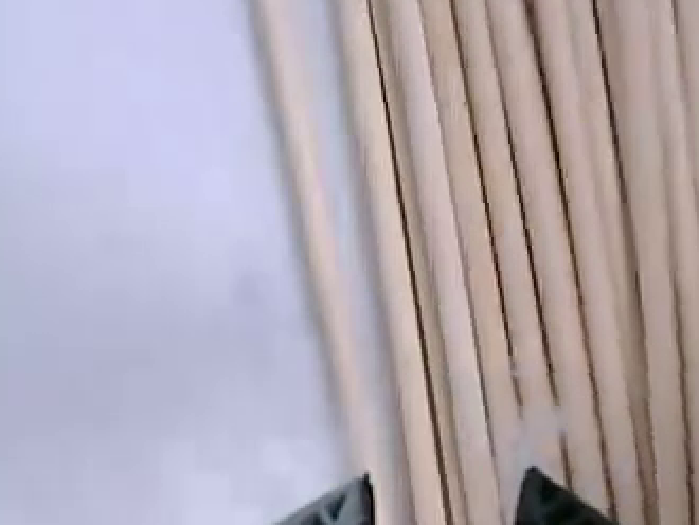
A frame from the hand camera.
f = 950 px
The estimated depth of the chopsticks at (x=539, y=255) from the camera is nineteen centimetres.
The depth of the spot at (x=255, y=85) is twenty centimetres.
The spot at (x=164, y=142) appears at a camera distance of twenty centimetres.
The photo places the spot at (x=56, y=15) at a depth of twenty centimetres.
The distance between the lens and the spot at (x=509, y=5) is nineteen centimetres.
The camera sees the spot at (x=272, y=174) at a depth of twenty centimetres.
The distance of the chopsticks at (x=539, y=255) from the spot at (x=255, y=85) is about seven centimetres.
